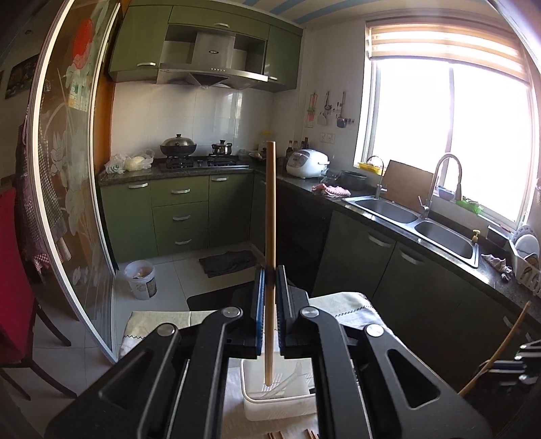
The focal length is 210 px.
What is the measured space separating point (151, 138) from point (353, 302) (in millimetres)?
2027

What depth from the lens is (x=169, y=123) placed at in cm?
167.9

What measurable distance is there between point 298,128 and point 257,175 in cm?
69.8

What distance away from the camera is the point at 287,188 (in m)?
1.397

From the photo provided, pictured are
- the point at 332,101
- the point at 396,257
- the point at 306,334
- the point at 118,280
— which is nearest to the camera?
the point at 306,334

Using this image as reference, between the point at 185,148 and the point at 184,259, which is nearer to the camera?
the point at 185,148

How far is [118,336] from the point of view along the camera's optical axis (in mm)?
880

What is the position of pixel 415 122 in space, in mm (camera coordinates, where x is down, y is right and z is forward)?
(-721, 1068, 1115)

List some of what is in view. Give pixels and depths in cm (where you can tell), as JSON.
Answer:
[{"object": "white utensil holder", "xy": [298, 405]}, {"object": "wooden chopstick", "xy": [271, 216]}, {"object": "white bucket", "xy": [142, 280], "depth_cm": 117.5}, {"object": "double sink", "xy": [419, 220], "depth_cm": 96.0}, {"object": "red chair", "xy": [17, 270]}]

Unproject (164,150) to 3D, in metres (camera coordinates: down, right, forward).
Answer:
(-0.586, -0.862, 1.503)

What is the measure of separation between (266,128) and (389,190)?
1.582 metres

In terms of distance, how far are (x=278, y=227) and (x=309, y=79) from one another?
151.5 cm

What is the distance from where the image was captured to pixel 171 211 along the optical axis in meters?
1.513

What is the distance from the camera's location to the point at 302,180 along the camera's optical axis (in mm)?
1470

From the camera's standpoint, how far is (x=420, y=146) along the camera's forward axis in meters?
1.127

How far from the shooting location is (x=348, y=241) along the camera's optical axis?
102.6cm

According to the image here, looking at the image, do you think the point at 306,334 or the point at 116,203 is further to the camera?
the point at 116,203

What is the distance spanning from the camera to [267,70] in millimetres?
1576
